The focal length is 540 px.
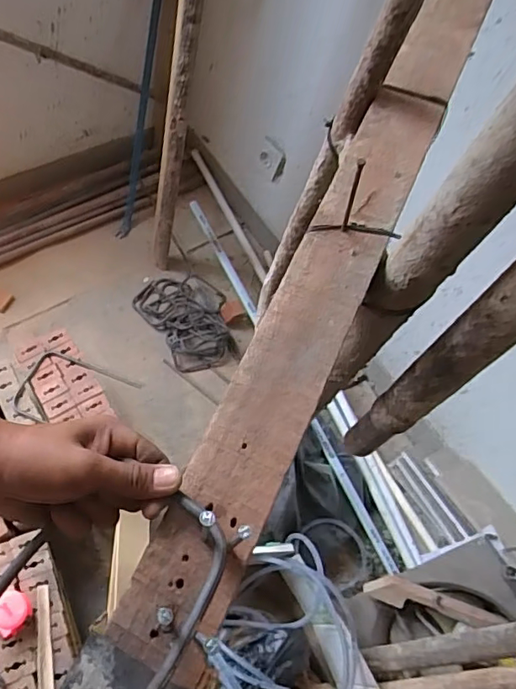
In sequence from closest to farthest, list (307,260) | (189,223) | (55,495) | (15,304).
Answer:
(55,495)
(307,260)
(15,304)
(189,223)

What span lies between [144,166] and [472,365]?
142.7 cm

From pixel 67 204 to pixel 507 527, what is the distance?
1366 millimetres

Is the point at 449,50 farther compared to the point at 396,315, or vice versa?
the point at 449,50

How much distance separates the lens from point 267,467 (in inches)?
13.53

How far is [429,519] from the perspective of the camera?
1326 millimetres

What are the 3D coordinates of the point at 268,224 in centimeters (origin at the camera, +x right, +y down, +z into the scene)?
(-0.6, -33.9, 162.7)

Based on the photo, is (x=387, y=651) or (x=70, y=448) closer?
(x=70, y=448)

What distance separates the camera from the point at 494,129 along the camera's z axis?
33.2cm

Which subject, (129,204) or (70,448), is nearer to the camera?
(70,448)

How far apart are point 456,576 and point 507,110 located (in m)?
0.963

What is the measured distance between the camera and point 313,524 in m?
1.179

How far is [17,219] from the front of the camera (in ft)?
4.818

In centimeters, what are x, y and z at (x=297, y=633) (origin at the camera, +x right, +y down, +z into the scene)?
(5.6, 54.3, 100.3)

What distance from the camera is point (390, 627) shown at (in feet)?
3.628

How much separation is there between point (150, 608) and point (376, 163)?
1.245 feet

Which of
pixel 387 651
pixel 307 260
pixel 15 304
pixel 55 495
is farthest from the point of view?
pixel 15 304

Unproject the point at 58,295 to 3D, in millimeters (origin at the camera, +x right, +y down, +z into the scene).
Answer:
(-579, -134, 1424)

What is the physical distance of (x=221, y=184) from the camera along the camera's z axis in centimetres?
163.7

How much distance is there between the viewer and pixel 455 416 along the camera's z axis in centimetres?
130.7

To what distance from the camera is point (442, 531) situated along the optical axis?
131.1 cm

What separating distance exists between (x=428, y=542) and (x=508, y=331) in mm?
1030

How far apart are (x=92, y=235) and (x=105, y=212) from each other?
3.76 inches
